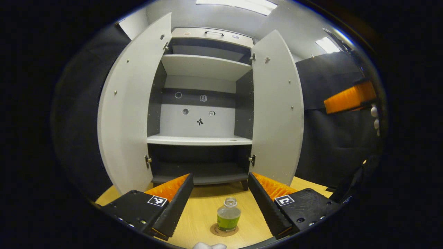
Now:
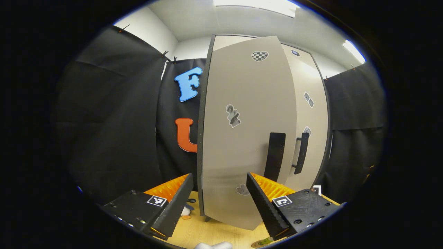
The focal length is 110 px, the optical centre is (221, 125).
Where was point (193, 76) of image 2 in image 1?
hidden
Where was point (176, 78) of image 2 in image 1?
hidden
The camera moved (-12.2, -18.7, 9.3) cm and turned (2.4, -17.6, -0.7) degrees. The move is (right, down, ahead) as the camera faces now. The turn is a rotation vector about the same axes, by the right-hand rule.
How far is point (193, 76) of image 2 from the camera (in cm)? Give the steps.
In image 1: hidden, so can't triangulate
Estimated depth: about 86.8 cm
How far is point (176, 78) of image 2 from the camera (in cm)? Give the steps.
In image 1: hidden, so can't triangulate
Estimated depth: about 87.5 cm
